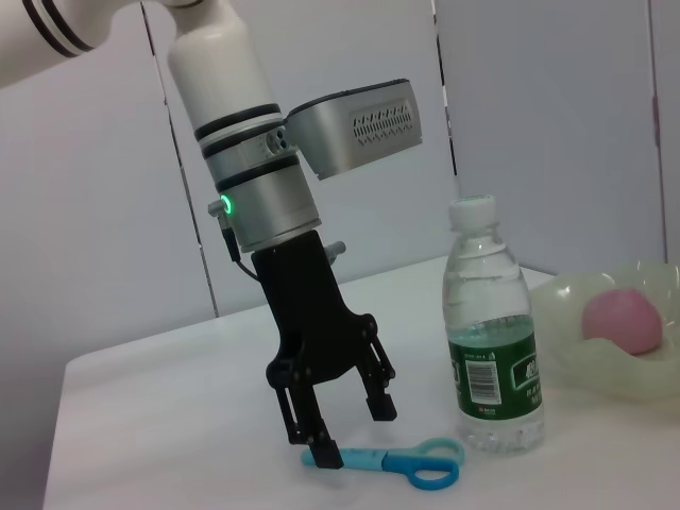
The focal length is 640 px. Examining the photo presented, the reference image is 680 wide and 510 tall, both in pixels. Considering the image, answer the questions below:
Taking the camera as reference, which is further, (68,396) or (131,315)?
(131,315)

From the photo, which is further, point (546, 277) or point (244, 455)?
point (546, 277)

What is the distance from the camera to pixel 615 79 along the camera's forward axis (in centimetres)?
64.9

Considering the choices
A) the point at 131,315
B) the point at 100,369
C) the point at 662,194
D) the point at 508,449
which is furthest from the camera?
the point at 131,315

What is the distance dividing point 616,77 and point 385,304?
37.2 centimetres

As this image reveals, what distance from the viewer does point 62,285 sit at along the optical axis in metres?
0.86

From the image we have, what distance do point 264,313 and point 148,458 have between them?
360 millimetres

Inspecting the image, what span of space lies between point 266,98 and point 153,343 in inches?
20.79

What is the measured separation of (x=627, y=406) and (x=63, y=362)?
27.75 inches

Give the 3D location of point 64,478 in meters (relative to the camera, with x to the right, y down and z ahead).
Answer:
(-0.231, 0.181, 0.530)

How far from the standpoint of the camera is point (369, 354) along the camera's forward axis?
447 mm

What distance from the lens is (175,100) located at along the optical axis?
86.0 centimetres

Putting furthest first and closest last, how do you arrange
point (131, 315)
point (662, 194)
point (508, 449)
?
point (131, 315) > point (662, 194) > point (508, 449)

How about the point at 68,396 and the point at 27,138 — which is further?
the point at 27,138

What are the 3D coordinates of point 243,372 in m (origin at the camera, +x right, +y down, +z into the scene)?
(-0.110, 0.124, 0.687)

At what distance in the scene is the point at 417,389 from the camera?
0.57 meters

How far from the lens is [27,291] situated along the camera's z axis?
84.3 centimetres

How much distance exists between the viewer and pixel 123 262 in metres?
0.88

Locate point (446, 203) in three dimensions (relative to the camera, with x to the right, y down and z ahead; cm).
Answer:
(15.5, -8.3, 100.1)

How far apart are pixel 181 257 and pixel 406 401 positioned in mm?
459

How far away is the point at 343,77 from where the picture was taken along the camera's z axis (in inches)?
36.20

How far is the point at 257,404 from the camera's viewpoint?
60.2 cm

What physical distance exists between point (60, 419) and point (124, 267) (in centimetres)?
26.8
